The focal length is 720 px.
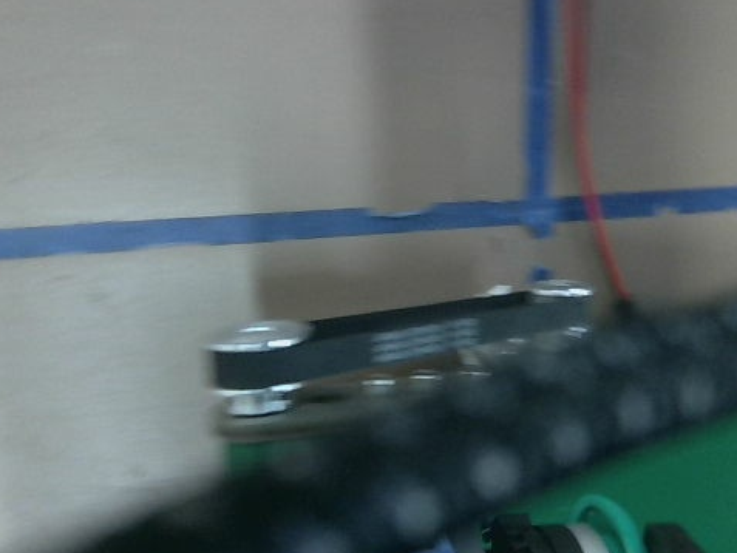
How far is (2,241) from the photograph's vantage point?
244 mm

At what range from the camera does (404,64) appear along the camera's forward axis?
0.252m

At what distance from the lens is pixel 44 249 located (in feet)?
0.806

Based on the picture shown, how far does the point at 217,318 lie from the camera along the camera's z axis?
25.6 cm

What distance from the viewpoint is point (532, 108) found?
26.1cm

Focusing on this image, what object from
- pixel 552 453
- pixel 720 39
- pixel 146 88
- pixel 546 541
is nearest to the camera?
pixel 546 541

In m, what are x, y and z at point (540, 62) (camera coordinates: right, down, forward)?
(0.062, -0.077, 0.258)

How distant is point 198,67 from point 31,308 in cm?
9.9

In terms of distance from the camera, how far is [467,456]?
184 mm

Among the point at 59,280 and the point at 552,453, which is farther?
the point at 59,280

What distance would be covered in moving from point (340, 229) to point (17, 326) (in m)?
0.115

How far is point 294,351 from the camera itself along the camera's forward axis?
19.2 cm

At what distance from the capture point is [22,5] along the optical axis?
0.233m

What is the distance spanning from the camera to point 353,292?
26.2cm

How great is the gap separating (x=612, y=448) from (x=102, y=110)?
0.190 m

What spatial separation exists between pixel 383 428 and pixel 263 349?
3.8 centimetres

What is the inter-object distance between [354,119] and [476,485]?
0.134 m

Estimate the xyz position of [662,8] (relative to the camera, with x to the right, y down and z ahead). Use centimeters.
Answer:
(10.8, -9.8, 26.1)

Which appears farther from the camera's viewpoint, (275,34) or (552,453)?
(275,34)

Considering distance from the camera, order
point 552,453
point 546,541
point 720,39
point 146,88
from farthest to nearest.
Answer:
point 720,39 > point 146,88 > point 552,453 > point 546,541

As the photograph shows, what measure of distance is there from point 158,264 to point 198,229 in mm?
18

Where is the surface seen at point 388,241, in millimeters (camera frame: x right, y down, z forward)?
(7, -13, 261)

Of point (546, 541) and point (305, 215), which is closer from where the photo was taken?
point (546, 541)
